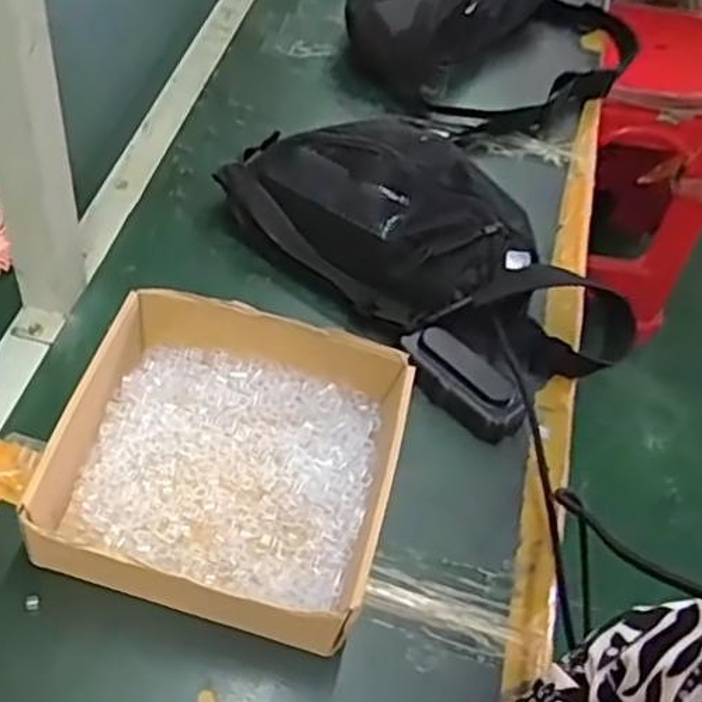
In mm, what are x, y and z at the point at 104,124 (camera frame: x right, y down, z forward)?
(-586, -517, 1849)

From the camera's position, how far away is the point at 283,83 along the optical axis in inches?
34.26

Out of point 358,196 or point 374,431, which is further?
point 358,196

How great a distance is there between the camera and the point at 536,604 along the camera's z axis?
1.708 feet

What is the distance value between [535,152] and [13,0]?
54.3 cm

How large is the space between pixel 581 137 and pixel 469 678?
0.595 metres

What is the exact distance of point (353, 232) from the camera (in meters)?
0.671

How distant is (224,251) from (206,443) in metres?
0.210

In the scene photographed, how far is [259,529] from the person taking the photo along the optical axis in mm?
505

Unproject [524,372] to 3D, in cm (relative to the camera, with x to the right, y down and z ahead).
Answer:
(12.8, 2.2, 65.2)

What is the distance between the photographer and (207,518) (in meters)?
0.503

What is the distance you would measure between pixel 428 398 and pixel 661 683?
30.2cm

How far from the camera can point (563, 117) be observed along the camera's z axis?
34.72 inches

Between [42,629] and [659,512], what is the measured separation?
3.939ft

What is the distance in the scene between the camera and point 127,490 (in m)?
0.499

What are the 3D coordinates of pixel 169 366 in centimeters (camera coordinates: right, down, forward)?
(-13.6, 1.3, 56.6)

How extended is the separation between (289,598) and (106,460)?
0.514ft

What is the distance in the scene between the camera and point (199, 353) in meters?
0.576

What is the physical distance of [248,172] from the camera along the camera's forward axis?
0.684 meters
